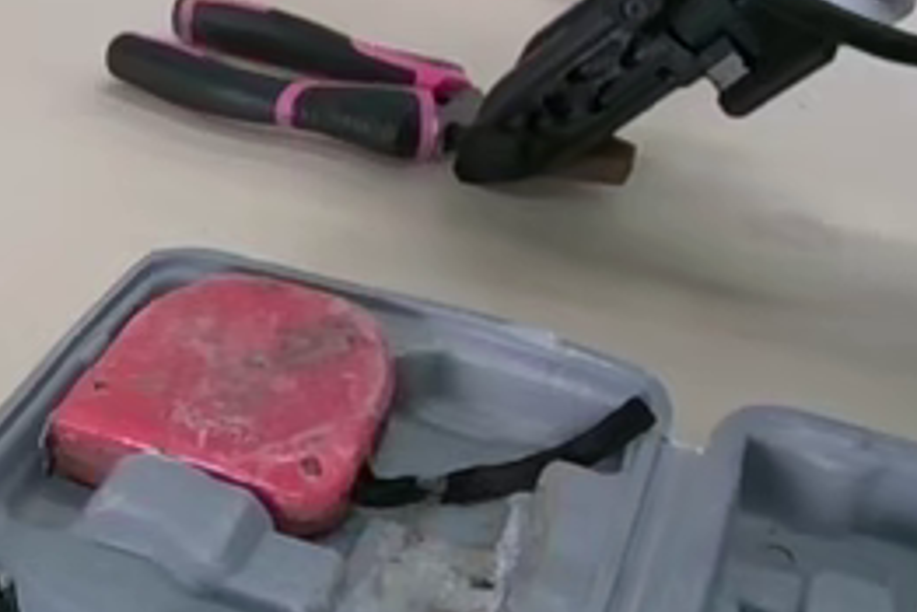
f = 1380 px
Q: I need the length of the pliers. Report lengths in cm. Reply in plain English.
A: I'd say 10.6cm.
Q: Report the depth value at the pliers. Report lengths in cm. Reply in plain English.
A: 39.2cm from the camera.
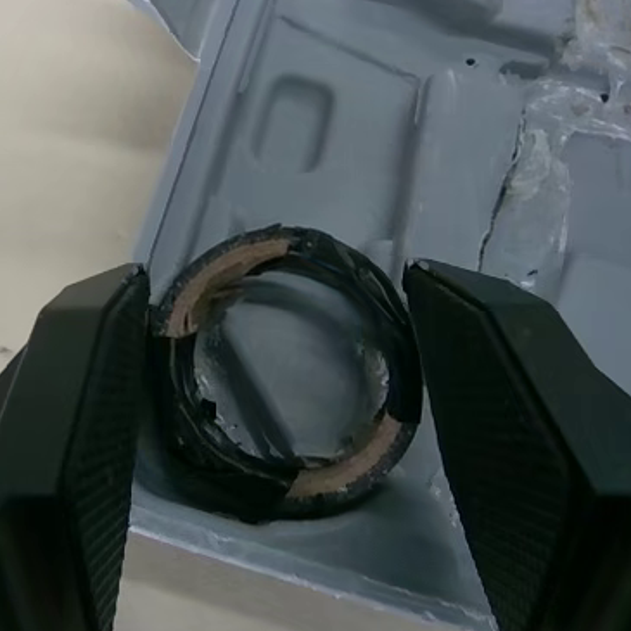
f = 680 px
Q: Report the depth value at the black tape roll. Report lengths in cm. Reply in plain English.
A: 9.4cm from the camera.
